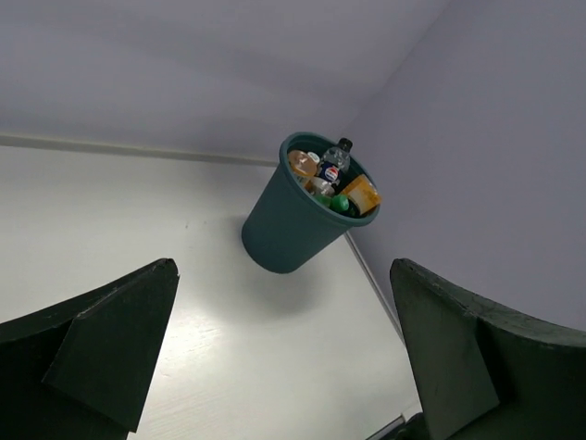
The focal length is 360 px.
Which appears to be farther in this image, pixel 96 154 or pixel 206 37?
pixel 96 154

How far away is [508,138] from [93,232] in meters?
0.83

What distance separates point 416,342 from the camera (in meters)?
0.12

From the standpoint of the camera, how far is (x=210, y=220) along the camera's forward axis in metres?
0.79

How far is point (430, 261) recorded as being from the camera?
2.932ft

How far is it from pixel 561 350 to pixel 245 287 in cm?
70.7

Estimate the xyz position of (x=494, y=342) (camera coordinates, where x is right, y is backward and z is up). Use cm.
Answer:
(4.1, -7.2, -2.5)

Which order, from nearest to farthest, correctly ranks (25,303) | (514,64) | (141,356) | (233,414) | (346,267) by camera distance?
(141,356)
(25,303)
(233,414)
(514,64)
(346,267)

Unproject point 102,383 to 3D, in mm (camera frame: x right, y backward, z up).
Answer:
(-50, -95, -43)

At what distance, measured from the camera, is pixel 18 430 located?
0.231 feet

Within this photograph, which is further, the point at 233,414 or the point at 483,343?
the point at 233,414

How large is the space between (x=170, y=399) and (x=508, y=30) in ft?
3.10

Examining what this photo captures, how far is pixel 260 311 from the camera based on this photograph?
2.370 feet

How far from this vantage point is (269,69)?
807mm

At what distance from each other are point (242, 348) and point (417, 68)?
0.78 m

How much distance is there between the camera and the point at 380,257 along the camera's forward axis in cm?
100.5

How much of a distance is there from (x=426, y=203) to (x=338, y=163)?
11.76 inches

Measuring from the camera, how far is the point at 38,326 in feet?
0.26

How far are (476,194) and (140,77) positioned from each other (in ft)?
2.44

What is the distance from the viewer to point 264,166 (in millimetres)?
1015

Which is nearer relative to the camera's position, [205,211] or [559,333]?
[559,333]

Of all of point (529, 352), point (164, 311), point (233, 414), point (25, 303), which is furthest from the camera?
point (233, 414)

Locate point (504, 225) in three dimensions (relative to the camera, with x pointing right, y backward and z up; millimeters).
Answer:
(450, -762, -12)
